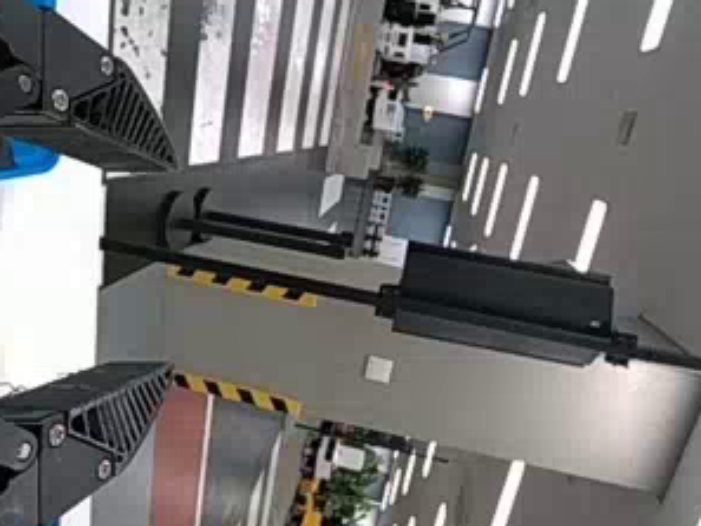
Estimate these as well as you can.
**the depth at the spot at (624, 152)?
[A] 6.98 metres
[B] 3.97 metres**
B

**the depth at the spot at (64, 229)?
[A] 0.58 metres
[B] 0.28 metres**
A

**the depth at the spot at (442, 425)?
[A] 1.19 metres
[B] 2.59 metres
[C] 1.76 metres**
B

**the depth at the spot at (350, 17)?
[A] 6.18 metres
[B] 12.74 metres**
A

